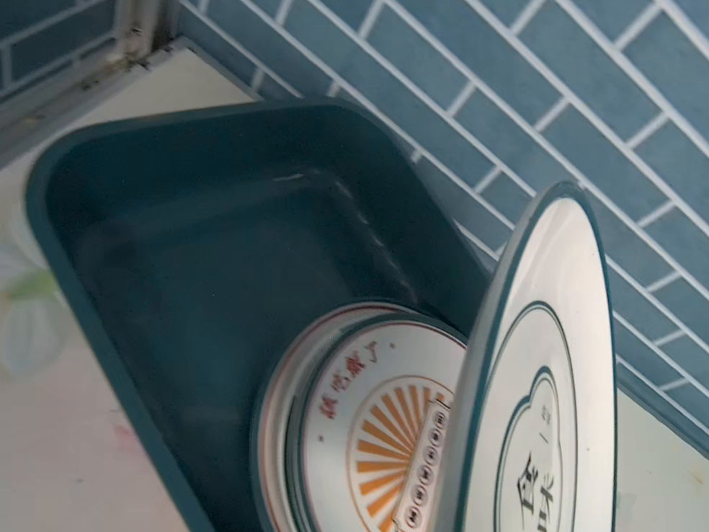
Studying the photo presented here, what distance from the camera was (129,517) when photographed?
271mm

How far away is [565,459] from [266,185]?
0.963 ft

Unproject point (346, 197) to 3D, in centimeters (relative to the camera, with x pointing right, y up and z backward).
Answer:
(-0.3, 5.4, -42.8)

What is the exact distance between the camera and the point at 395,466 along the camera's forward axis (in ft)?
1.00

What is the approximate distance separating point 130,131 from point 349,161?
0.17 metres

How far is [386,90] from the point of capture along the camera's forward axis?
423 millimetres

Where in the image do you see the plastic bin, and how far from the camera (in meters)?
(206, 254), 0.356 meters

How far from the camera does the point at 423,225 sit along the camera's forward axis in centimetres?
39.2

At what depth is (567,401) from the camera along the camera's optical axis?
0.18m

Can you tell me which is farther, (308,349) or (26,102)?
(26,102)

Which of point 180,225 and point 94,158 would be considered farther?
point 180,225

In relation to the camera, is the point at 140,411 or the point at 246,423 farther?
the point at 246,423

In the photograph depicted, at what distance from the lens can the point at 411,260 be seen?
41.0cm

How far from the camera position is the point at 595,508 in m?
0.20

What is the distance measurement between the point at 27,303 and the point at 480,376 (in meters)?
0.30

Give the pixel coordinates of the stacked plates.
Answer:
(350, 449)

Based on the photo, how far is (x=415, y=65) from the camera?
0.40 m

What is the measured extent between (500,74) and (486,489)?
32.8 centimetres

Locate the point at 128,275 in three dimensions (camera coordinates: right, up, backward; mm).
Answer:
(-136, -6, -329)

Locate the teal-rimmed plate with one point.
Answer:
[537, 442]
